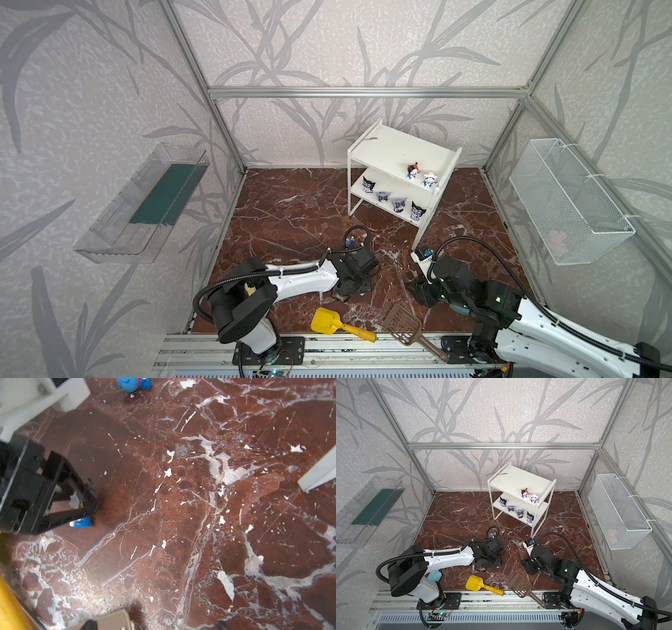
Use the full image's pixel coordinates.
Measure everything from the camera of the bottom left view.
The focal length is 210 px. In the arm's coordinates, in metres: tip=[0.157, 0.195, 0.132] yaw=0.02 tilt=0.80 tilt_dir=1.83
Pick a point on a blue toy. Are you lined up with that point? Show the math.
Blue toy: pixel (133, 379)
Spot straight below the gripper: (179, 602)
Gap right in the picture ≈ -0.045 m
Gap up in the picture ≈ 0.259 m
Picture right, in the arm's axes = (cos(yaw), sin(yaw)) = (cos(0.02), sin(0.02)) = (1.000, 0.020)
Picture up, in the arm's axes = (-sin(yaw), cos(yaw)) = (-0.020, 1.000)
Move = gap right * picture right + gap up * picture up = -0.045 * (1.000, 0.020) + 0.259 * (-0.020, 1.000) = (-0.050, 0.258) m
Goal = tip + move = (0.157, 0.195) + (-0.050, 0.258) = (0.107, 0.453) m
Length of the move = sqrt((-0.050)^2 + 0.258^2) = 0.263 m
Lined up (within 0.02 m)? 0.263 >= 0.02, so no
